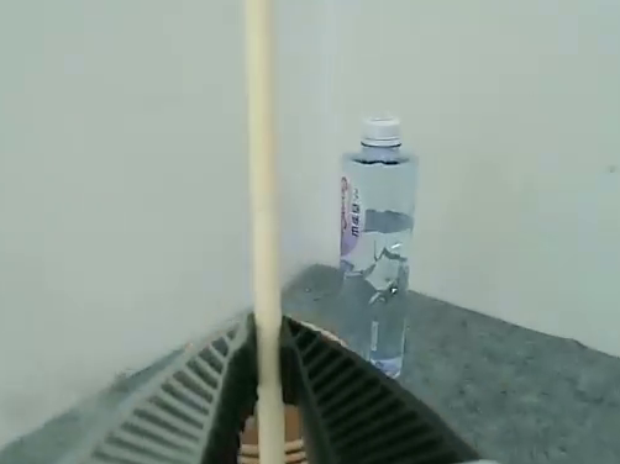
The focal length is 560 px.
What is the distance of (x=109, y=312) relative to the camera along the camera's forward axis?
1.652ft

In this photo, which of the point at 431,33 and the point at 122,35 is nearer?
the point at 122,35

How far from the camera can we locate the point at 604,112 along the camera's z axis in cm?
48.4

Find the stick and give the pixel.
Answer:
(256, 183)

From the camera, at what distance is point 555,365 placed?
18.08 inches

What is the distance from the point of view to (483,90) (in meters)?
0.542

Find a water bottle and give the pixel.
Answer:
(377, 246)

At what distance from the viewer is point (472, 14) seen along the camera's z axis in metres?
0.526

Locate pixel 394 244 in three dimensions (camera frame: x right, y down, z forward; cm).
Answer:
(6.8, 1.0, 45.3)

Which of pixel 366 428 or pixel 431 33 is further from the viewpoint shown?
pixel 431 33

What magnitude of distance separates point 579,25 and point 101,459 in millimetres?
516

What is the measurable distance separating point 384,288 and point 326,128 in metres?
0.247

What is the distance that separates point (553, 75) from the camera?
0.501 metres

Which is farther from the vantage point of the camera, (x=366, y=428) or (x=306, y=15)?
(x=306, y=15)

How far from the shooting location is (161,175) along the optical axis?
1.645 feet

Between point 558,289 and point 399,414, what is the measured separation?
0.521 metres

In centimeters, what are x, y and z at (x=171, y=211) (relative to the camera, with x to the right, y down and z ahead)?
(-13.0, -1.9, 52.5)

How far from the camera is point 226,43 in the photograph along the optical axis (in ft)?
1.692

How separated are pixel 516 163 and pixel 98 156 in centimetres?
38.2
